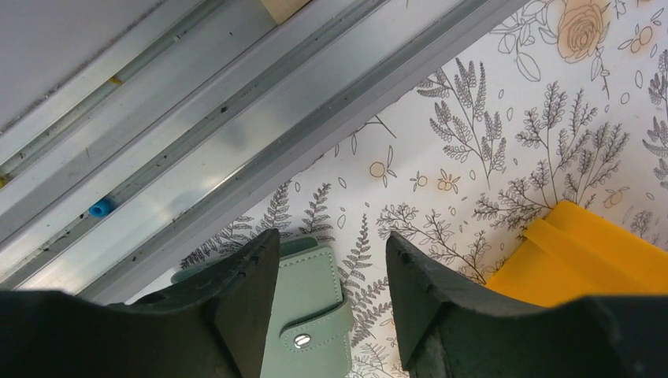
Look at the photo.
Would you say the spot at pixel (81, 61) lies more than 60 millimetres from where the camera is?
yes
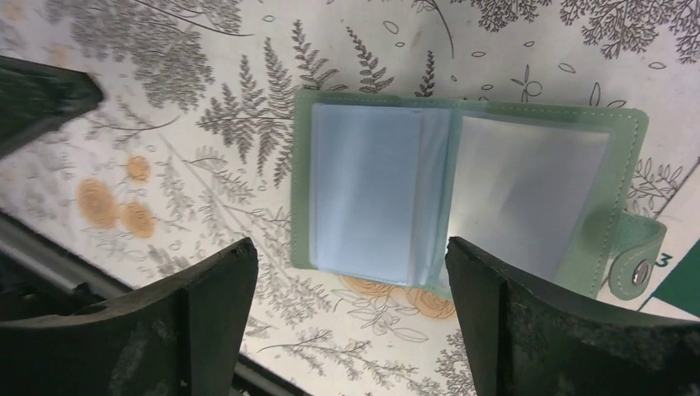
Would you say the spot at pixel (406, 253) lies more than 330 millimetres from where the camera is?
no
